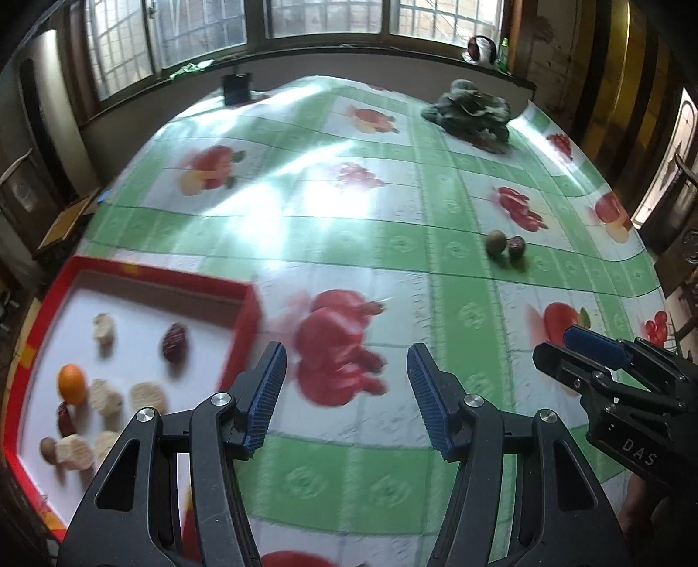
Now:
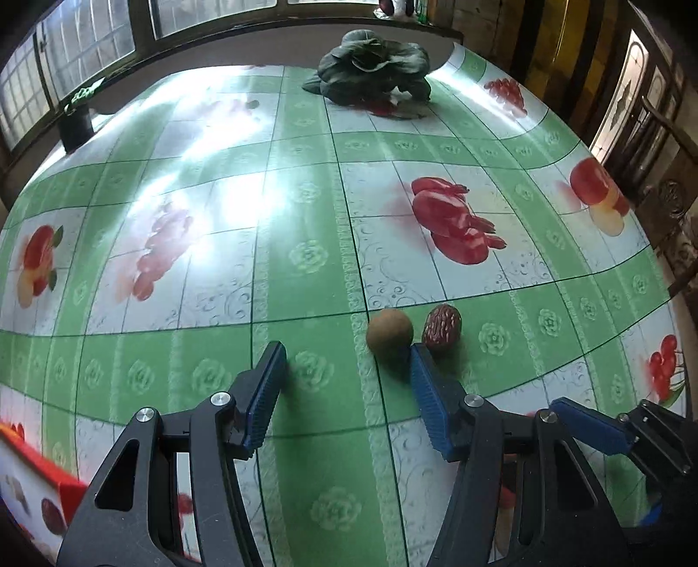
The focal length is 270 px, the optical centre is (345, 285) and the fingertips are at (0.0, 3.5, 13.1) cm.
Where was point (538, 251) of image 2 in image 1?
[567, 236]
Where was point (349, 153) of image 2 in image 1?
[462, 165]
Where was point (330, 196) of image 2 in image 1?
[456, 183]
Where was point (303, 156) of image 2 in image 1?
[435, 160]
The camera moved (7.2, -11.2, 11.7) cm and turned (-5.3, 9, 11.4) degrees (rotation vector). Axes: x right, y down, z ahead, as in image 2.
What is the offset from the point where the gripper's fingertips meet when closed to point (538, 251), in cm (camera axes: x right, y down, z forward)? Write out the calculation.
In image 1: (567, 236)
Lens distortion: too large to triangulate
Depth by eye ≈ 17.2 cm
Right of the camera ≈ 15.2 cm
Down from the camera ≈ -2.7 cm
Offset = (right, down, depth) - fingertips = (15.2, -2.7, 17.2) - (0.0, 3.5, 13.1) = (15.2, -6.2, 4.1) cm
Would closing now pinch that exact spot? no
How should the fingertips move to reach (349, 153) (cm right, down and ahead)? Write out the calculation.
In image 1: (462, 165)
Lens distortion: too large to triangulate
Depth by eye ≈ 22.3 cm
Right of the camera ≈ 0.3 cm
Down from the camera ≈ -11.9 cm
Offset = (right, down, depth) - fingertips = (0.3, -11.9, 22.3) - (0.0, 3.5, 13.1) = (0.3, -15.4, 9.2) cm
Would closing now pinch that exact spot? no
